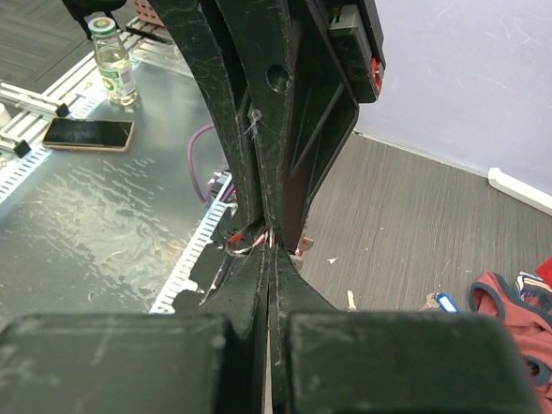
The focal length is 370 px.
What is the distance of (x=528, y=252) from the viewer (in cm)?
68.2

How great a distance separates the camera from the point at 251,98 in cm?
13.4

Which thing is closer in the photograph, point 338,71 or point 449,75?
point 338,71

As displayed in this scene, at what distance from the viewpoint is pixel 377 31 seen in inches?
5.93

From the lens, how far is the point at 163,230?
0.636 metres

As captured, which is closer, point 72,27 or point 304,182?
point 304,182

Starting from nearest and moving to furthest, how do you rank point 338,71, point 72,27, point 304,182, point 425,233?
1. point 338,71
2. point 304,182
3. point 425,233
4. point 72,27

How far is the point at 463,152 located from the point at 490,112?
0.354 ft

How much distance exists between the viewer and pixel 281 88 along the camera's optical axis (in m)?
0.127

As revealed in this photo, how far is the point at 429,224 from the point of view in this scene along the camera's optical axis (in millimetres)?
699

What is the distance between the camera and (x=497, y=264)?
2.171 ft

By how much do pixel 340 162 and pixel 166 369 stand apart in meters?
0.756

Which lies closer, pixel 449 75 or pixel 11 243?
pixel 11 243

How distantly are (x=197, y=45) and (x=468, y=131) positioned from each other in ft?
2.598

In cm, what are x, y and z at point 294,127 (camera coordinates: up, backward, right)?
(3.3, -15.2, 0.8)

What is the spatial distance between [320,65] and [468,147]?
30.78 inches

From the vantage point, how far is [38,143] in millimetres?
716

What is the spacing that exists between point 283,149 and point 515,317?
1.920ft

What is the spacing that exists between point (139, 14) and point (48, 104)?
383 mm

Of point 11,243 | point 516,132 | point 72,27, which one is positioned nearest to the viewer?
point 11,243

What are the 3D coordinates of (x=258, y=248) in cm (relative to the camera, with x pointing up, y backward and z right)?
(-1.6, -13.9, -0.7)

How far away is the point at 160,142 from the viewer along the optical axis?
74.7 cm

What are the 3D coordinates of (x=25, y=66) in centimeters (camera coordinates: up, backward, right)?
(74.1, -191.6, -131.5)
